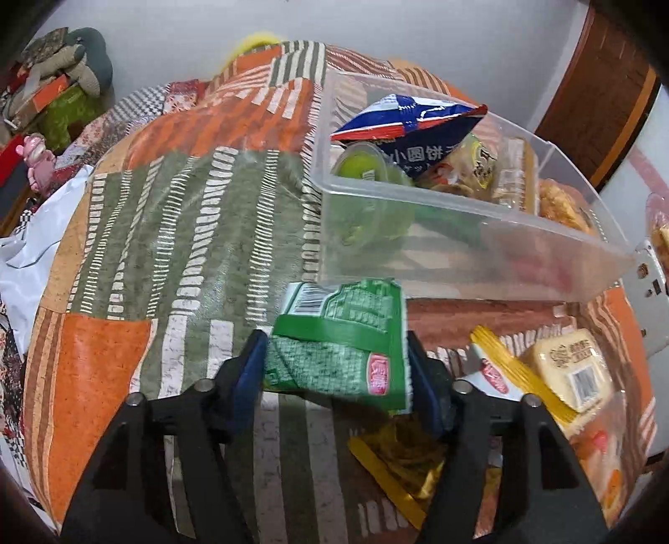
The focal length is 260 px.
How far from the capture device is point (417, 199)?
2.90 inches

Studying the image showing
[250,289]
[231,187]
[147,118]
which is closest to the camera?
[250,289]

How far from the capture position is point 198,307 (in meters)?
0.113

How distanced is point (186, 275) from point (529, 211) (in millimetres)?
202

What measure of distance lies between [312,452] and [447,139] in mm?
179

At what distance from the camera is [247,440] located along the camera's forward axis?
0.085 metres

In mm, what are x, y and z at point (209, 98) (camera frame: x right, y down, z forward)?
(-211, -288, 322)

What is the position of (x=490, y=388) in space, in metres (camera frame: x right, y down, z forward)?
(0.060, 0.046, 0.079)

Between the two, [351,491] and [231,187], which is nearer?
[351,491]

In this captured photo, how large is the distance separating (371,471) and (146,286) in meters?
0.150

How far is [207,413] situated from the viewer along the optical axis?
63 mm

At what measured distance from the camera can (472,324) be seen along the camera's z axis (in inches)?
5.10

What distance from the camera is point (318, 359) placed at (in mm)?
89

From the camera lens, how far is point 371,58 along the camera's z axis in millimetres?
517

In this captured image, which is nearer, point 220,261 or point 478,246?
point 478,246

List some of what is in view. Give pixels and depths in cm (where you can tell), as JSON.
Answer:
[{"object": "green packet", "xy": [334, 359], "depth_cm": 8.8}, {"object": "clear bin", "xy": [460, 268]}, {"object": "yellow-edged sachet", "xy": [501, 368], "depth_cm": 8.2}, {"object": "patchwork bedspread", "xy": [188, 230], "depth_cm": 13.7}]

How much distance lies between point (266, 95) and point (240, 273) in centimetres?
31.0

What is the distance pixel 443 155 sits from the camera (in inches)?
5.64
